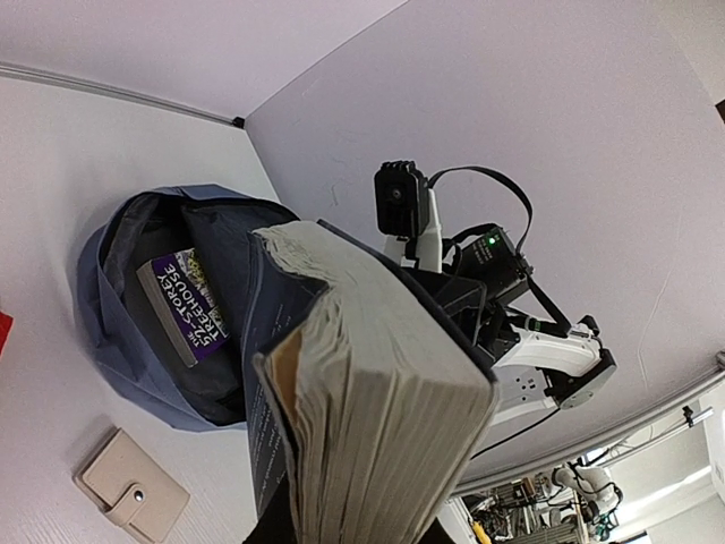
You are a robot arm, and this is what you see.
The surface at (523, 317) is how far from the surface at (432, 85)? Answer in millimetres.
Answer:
The distance is about 537 millimetres.
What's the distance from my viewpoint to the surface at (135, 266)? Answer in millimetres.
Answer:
The camera is 411 millimetres from the surface at (135, 266).
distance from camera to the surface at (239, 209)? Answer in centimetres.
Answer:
Looks like 50.6 centimetres.
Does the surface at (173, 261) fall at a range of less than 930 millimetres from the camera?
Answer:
Yes.
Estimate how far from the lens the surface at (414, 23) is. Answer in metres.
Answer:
Looks like 0.730 metres.
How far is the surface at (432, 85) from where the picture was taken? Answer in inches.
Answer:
29.0 inches or so.
